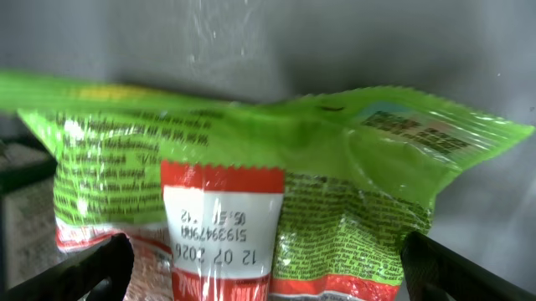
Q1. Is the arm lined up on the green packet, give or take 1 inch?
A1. nope

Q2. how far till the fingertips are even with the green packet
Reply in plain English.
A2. The fingertips would draw level with the green packet after a forward move of 0.5 inches.

